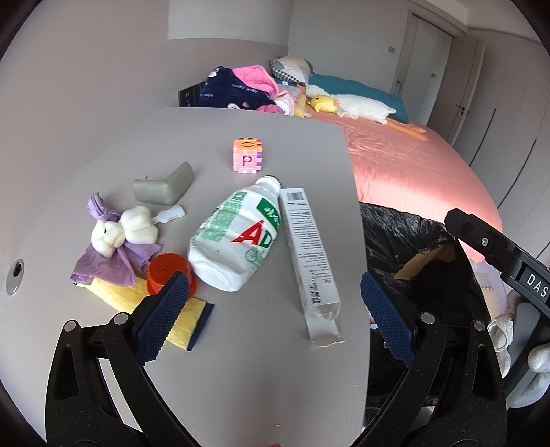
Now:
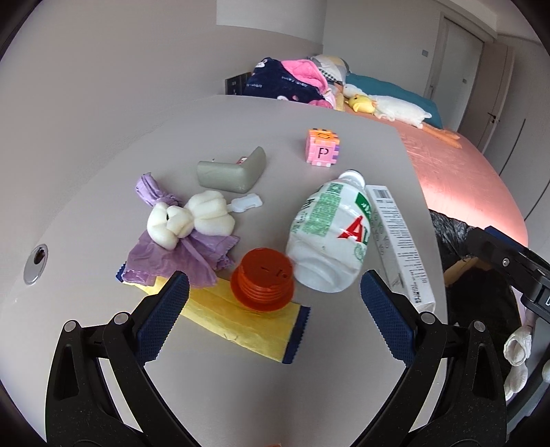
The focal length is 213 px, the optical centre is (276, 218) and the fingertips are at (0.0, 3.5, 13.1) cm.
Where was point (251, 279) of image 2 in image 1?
[155, 279]
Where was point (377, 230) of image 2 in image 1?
[287, 232]
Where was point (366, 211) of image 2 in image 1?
[270, 215]
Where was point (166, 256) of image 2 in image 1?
[103, 262]
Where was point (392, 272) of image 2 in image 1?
[297, 273]
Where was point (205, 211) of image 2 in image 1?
[131, 224]
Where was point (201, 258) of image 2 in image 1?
[127, 263]
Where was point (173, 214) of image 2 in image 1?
[109, 228]
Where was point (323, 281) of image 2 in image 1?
[220, 281]
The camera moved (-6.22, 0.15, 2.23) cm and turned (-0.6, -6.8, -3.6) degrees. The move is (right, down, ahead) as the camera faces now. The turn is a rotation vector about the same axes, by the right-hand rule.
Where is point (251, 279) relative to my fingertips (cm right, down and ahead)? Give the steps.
Same point in image 1: (155, 279)
Lens distortion: too large to triangulate
Depth by eye ≈ 12.3 cm
Right of the camera = (x − centre x) × depth ÷ focal length = (251 − 276) × 12.3 ÷ 213 = -1.4 cm
Down from the camera = (y − centre y) × depth ÷ focal length = (279 − 218) × 12.3 ÷ 213 = 3.5 cm
From the fingertips = (right, down, depth) − fingertips = (-1.4, 3.5, 12.3) − (0.0, 3.5, 13.1) = (-1.4, 0.0, -0.8) cm
If I closed now, would that point be between the fingertips? yes
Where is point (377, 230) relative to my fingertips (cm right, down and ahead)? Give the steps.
Same point in image 1: (287, 232)
Lens distortion: too large to triangulate
Depth by eye ≈ 19.1 cm
Right of the camera ≈ 9.8 cm
Down from the camera ≈ 1.1 cm
From the fingertips = (right, down, depth) − fingertips = (9.8, 1.1, 19.1) − (0.0, 3.5, 13.1) = (9.8, -2.4, 6.0) cm
If I closed now, would that point be between the fingertips? no
